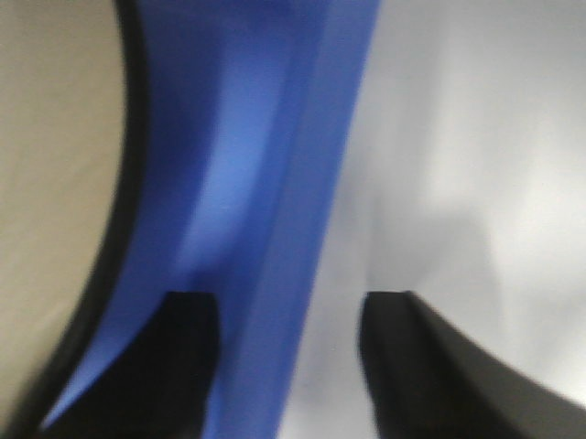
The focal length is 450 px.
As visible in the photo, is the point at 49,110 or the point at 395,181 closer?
the point at 49,110

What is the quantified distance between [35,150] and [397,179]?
0.392ft

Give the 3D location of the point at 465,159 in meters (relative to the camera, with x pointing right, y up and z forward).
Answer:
(0.066, 0.018, 0.173)

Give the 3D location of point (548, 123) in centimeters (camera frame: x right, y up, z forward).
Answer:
(10.0, 3.2, 17.7)

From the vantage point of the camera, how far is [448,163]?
17.2cm

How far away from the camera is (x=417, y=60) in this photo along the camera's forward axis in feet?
0.595

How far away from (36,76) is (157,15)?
4.6cm

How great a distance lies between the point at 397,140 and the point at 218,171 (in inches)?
2.99

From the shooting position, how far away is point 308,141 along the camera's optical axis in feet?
0.416

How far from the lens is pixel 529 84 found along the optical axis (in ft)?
0.594

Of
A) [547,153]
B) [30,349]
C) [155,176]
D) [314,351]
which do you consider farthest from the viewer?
[547,153]

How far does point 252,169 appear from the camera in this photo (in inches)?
5.19

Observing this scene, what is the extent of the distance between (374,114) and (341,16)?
5.4cm

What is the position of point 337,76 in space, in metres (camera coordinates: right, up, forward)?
(0.013, 0.036, 0.127)

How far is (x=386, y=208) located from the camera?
0.547 ft

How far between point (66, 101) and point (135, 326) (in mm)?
67

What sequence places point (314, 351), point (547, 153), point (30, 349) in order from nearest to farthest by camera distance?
1. point (30, 349)
2. point (314, 351)
3. point (547, 153)

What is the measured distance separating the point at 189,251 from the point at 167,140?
3.3 cm

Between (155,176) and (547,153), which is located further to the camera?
(547,153)

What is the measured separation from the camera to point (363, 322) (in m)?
0.105

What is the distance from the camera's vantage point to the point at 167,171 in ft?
0.429

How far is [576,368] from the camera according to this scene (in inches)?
6.16

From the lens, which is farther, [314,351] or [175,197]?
[314,351]
